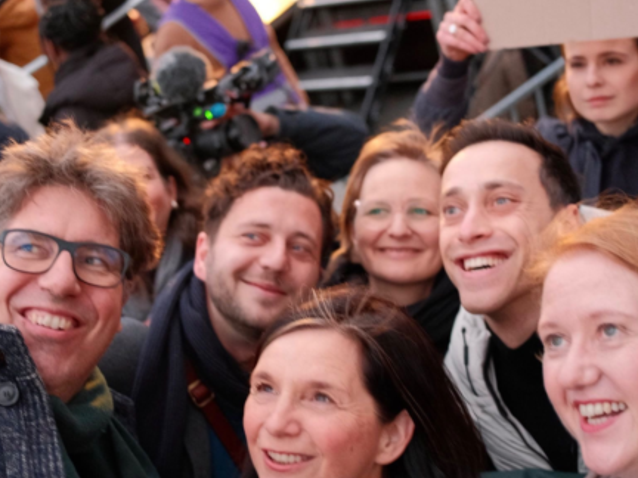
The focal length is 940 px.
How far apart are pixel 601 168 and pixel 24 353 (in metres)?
2.14

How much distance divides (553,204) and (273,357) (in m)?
1.03

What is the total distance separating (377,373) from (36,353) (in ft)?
2.70

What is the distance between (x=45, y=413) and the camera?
204 centimetres

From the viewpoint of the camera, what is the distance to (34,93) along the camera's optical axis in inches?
234

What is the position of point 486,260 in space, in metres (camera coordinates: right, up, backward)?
(0.47, -0.06, -2.65)

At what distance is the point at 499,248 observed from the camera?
2.64 m

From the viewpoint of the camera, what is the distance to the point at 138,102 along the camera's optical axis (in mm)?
4193

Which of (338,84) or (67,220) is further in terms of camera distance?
(338,84)

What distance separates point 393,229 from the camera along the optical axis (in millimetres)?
3192

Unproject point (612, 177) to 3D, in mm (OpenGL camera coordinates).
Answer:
(1036, 217, -3310)

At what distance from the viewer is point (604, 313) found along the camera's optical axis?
6.27 ft

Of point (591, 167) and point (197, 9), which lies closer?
point (591, 167)

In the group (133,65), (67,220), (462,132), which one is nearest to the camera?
(67,220)

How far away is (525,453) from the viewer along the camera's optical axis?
8.78 feet

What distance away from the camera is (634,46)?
125 inches

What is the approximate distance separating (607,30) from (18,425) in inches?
71.6

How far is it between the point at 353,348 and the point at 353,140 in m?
2.37

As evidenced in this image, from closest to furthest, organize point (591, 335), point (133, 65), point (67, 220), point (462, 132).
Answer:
1. point (591, 335)
2. point (67, 220)
3. point (462, 132)
4. point (133, 65)

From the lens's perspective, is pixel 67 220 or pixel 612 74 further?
pixel 612 74

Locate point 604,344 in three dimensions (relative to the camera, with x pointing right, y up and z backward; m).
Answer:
(0.58, -0.21, -1.91)

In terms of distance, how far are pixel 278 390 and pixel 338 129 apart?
240 cm

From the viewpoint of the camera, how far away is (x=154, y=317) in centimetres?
312
